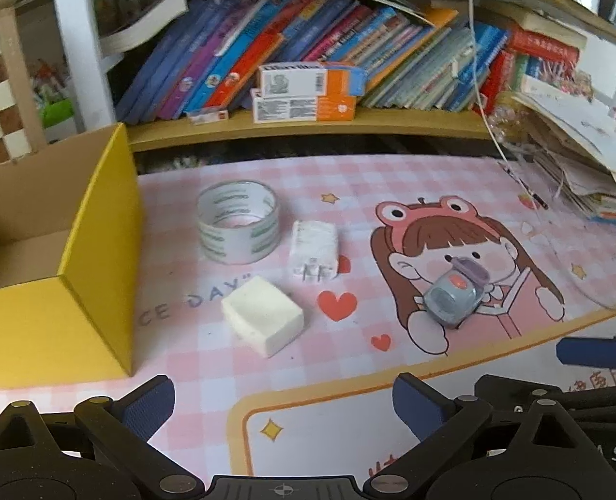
How much distance lies between the point at <134, 189> and the white foam block at <263, 315>, point to point? In cm, please. No need to be exact.
Answer:
20
How much distance lies between the open yellow cardboard box at <19, 325> and the small blue-grey toy truck at <452, 298>, point to point? In cm, please. No need to be exact.
Answer:
31
How much distance lies between the white plug adapter at <315, 250> and the point at <503, 269>, point to point? In cm, please. No need to be exact.
Answer:
21
